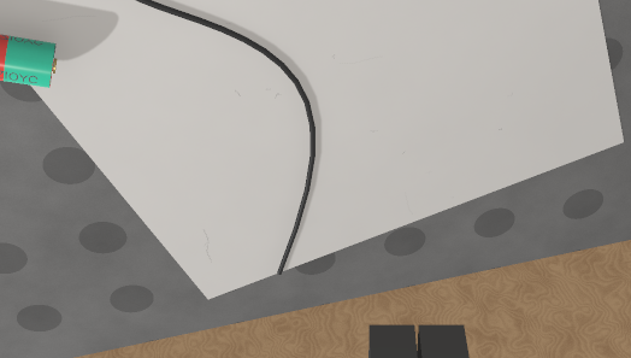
Q1. From the camera, how far is the spot at pixel 414,31 in inches? No need to be exact.
A1. 17

Q2. How far does the spot at pixel 192,62 lie from the point of view of this shot in inches? No need to be exact.
A2. 17

Q3. How far is the spot at pixel 140,100 from where the picture was taken in inches? No need to be exact.
A3. 17

Q4. At what distance from the camera does the spot at pixel 88,60 appear in inches? No need to be exact.
A4. 16

Q5. Find the depth of the spot at pixel 94,99. (Unit: inches) No need to be exact.
A5. 17

Q6. Depth estimate for the spot at pixel 388,11, please. (Unit: inches) No need to be exact.
A6. 16

